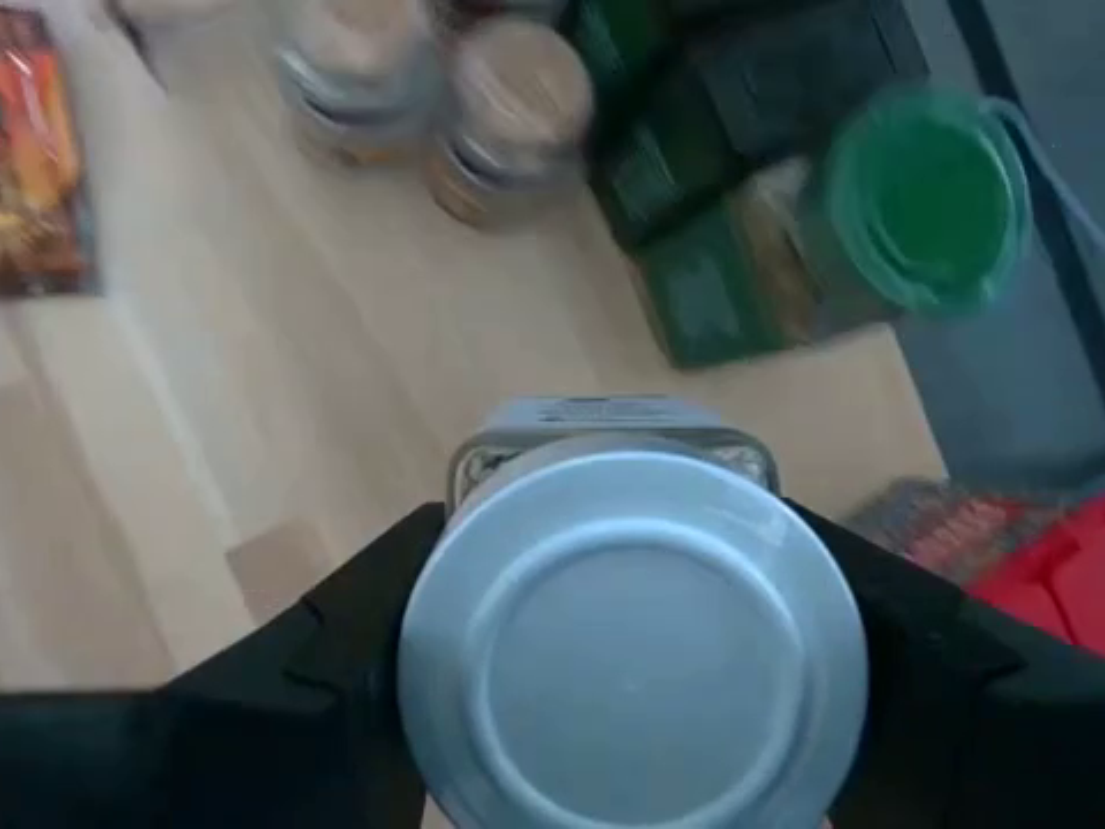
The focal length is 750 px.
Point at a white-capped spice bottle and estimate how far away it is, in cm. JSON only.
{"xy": [503, 164], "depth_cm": 18.4}
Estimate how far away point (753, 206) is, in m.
0.163
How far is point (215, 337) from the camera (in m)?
0.357
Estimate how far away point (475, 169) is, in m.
0.190
